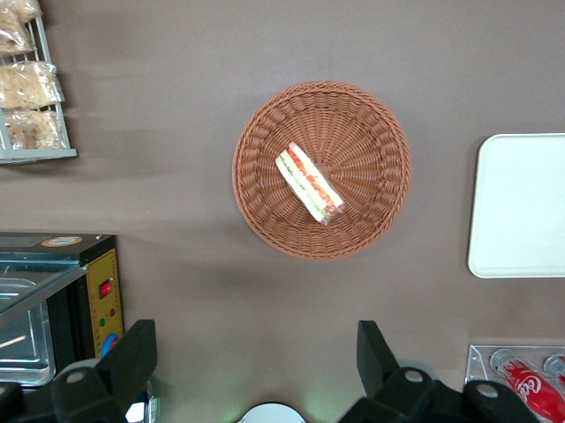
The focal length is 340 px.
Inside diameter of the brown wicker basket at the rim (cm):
27.5 centimetres
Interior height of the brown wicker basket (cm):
4.3 centimetres
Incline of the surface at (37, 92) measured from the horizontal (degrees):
15 degrees
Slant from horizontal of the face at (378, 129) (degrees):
58 degrees
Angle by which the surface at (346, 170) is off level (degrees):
2 degrees
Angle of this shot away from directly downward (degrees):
11 degrees
